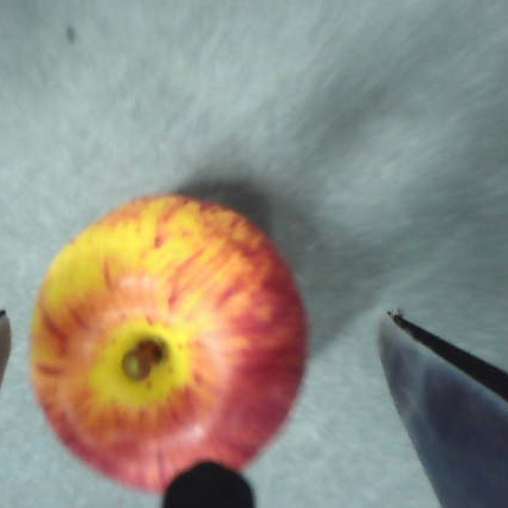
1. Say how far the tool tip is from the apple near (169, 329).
Approximately 1.0 centimetres.
